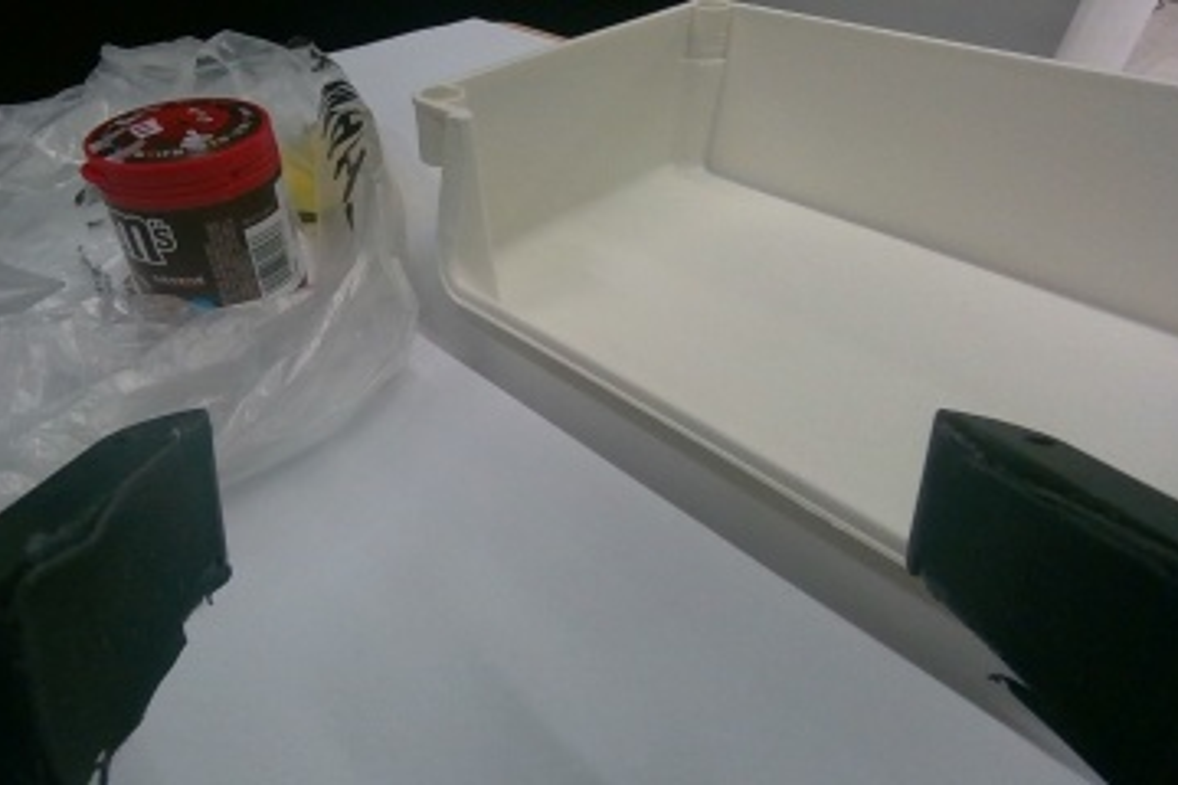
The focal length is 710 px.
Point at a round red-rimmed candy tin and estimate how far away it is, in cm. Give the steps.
Location: (184, 161)
Opposite edges: (117, 221), (277, 186)
Size in pixels = sqrt((277 - 117)**2 + (221 - 186)**2) = 164 px
True size ~ 5.5 cm
Distance = focal length * true size / size in pixels = 710 * 5.5 / 164 = 23.8 cm
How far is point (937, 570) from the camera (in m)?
0.083
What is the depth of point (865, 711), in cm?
16.9
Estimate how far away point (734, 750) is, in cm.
16.3
